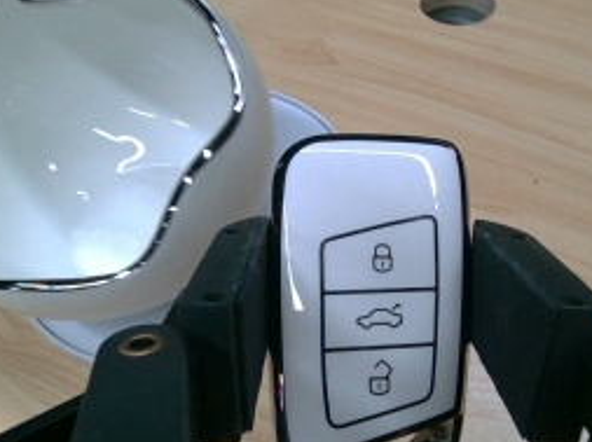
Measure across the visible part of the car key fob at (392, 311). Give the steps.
Physical size ~ 3.5 cm
Edges: (279, 311), (459, 311)
Apparent size = 459 - 279 = 180 px
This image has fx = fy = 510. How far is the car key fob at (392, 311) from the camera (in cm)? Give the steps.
Depth = focal length * physical size / apparent size = 510 * 3.5 / 180 = 9.9 cm
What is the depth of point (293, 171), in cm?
9.8
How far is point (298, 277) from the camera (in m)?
0.097
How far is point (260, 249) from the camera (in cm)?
9.3
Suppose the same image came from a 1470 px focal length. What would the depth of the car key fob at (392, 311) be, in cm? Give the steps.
Depth = focal length * physical size / apparent size = 1470 * 3.5 / 180 = 28.6 cm
